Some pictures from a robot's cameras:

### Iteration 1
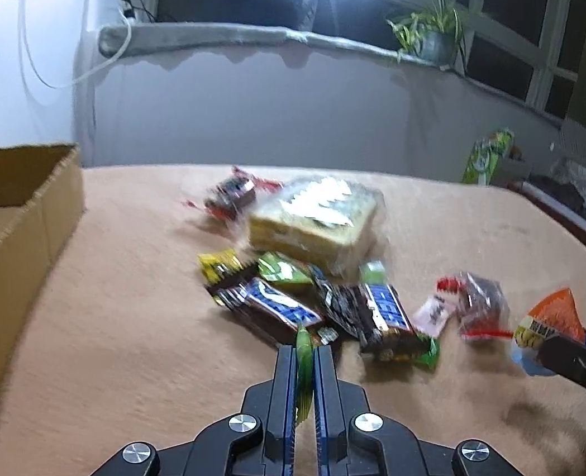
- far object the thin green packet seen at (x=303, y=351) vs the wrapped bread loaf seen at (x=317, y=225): The wrapped bread loaf.

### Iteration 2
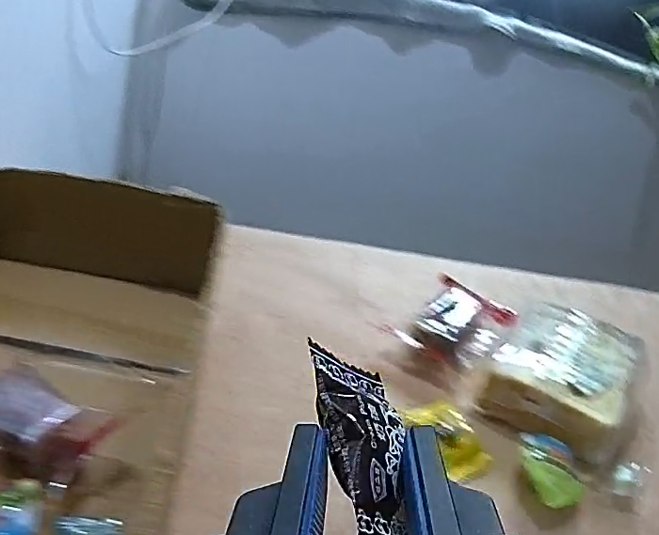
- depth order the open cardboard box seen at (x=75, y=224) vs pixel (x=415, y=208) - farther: Pixel (x=415, y=208).
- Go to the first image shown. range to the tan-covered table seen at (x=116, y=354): 16.5 centimeters.
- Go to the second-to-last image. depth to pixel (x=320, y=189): 30.8 centimeters.

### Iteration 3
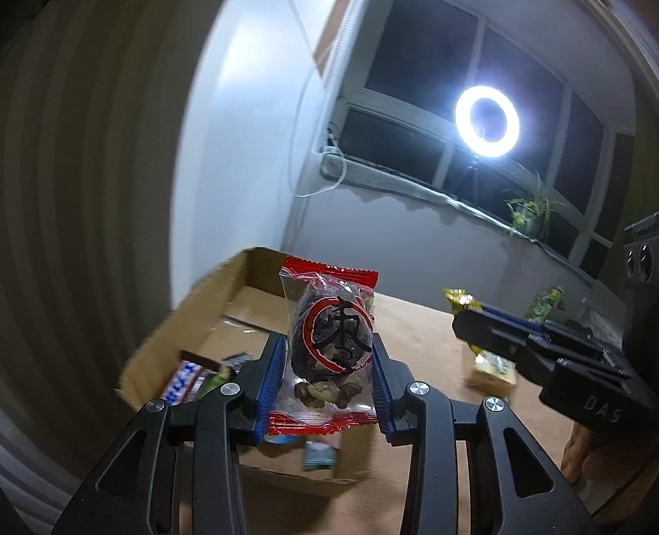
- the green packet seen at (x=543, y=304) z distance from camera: 86.1 centimeters.
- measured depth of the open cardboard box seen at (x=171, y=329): 17.4 centimeters.

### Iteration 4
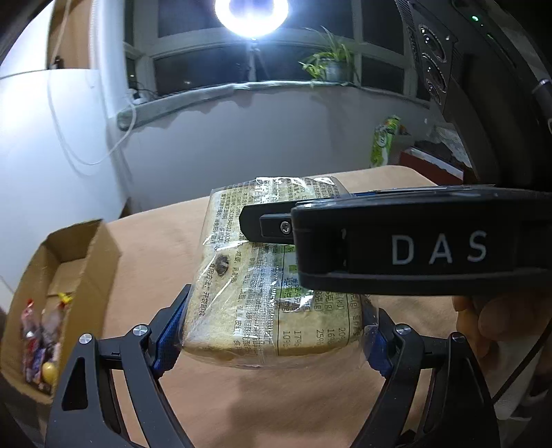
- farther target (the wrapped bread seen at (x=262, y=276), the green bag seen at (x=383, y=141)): The green bag.
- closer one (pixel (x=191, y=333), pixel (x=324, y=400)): Pixel (x=191, y=333).
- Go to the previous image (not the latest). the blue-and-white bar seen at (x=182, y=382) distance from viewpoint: 16.0 centimeters.
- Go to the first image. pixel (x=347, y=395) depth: 9.0 centimeters.
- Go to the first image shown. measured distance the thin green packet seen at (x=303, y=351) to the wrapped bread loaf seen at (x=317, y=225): 15.1 centimeters.
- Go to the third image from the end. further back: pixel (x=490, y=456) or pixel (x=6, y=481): Pixel (x=490, y=456).
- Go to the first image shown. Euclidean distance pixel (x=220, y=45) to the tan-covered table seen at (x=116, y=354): 72.0 centimeters.
